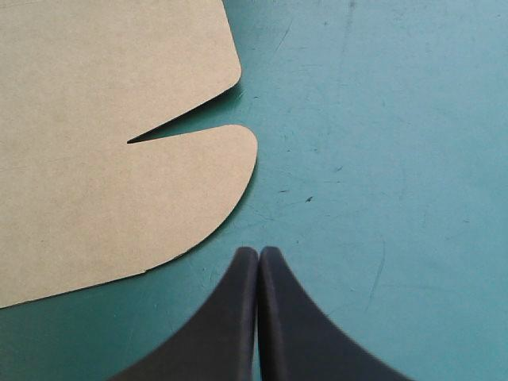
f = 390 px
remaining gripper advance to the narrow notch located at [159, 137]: 19cm
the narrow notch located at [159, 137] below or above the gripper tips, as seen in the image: above
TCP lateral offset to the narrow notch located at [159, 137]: left by 7cm
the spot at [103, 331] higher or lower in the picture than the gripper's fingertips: lower
